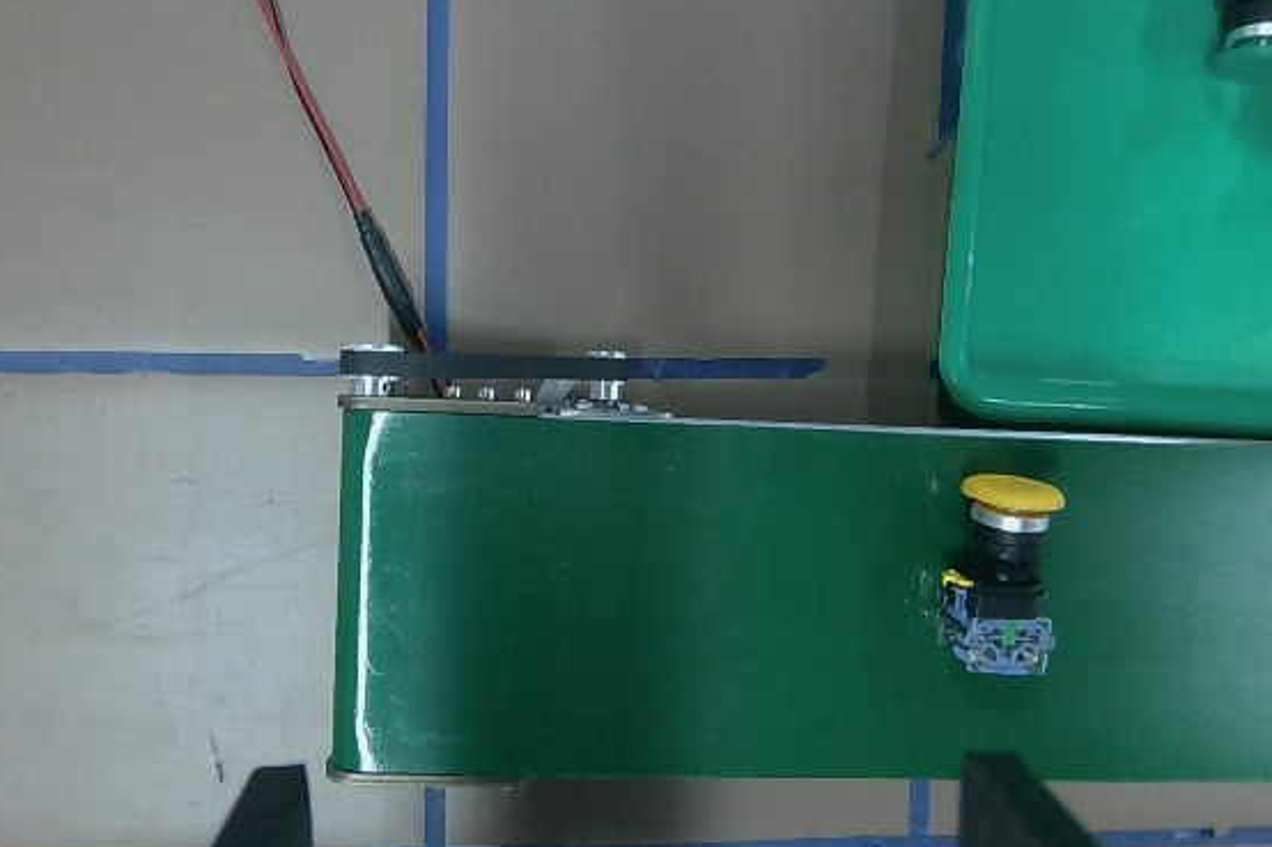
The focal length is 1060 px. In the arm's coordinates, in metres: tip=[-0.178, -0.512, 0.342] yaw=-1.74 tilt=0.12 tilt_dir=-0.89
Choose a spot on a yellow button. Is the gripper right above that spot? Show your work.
Yellow button: pixel (999, 490)
Where the gripper would land: (527, 527)
Error right in the image: about 0.194 m
Error up in the image: about 0.011 m
Image right, in the arm's axes = (cos(yaw), sin(yaw)) = (cos(-1.74), sin(-1.74)) = (-0.168, -0.986)
Image up, in the arm's axes = (-sin(yaw), cos(yaw)) = (0.986, -0.168)
Move = error right * image right + error up * image up = 0.194 * (-0.168, -0.986) + 0.011 * (0.986, -0.168) = (-0.022, -0.193) m
Goal = tip + move = (-0.178, -0.512) + (-0.022, -0.193) = (-0.200, -0.705) m
Length of the move = sqrt((-0.022)^2 + (-0.193)^2) = 0.194 m
Lined up (within 0.02 m)? 0.194 >= 0.02, so no
